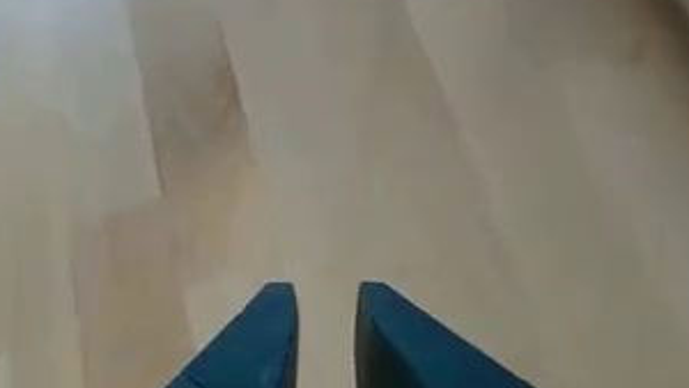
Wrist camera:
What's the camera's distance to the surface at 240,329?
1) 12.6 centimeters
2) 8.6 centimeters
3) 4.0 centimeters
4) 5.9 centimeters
2) 8.6 centimeters
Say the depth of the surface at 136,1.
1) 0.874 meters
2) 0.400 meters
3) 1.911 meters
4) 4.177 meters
2) 0.400 meters
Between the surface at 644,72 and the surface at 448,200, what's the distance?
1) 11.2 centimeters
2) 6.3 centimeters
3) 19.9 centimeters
1) 11.2 centimeters
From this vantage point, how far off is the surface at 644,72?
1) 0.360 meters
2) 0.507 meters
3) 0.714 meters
1) 0.360 meters
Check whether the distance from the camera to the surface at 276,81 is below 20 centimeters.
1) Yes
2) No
2) No
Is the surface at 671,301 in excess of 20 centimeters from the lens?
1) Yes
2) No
1) Yes
